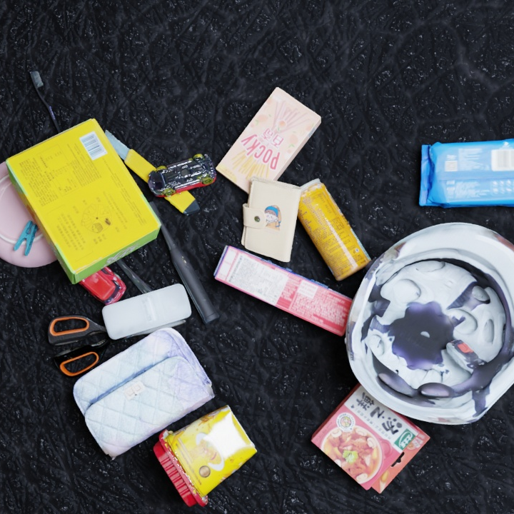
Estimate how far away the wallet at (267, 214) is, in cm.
97.4
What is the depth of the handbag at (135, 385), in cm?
100.1
